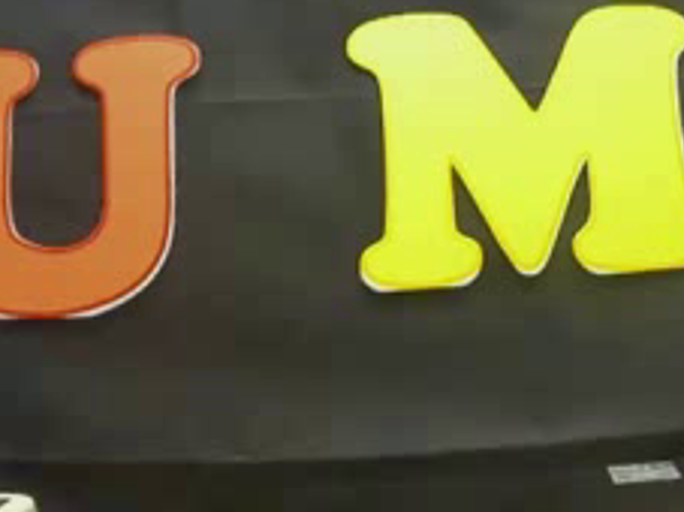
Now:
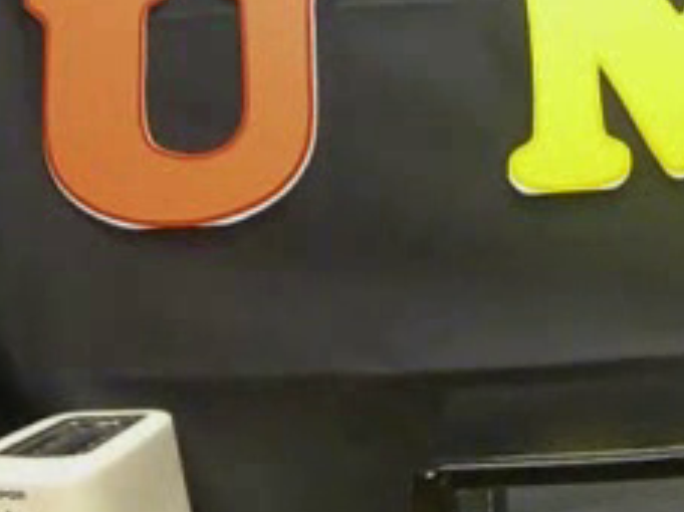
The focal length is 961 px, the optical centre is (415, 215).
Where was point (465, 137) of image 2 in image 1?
[319, 233]
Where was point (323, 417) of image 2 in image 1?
[180, 504]
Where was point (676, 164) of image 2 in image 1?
[526, 261]
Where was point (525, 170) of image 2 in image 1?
[377, 267]
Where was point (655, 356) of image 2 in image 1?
[502, 446]
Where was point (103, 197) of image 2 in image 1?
out of view
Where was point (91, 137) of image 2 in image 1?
out of view
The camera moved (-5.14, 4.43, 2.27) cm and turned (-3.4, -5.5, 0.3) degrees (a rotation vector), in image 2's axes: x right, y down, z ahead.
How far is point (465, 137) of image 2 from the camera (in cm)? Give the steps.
Match in image 1: (319, 233)
Lens distortion: too large to triangulate
Depth ≈ 84.6 cm
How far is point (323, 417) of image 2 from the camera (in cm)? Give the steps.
Match in image 1: (180, 504)
Lens distortion: too large to triangulate
Depth ≈ 83.1 cm
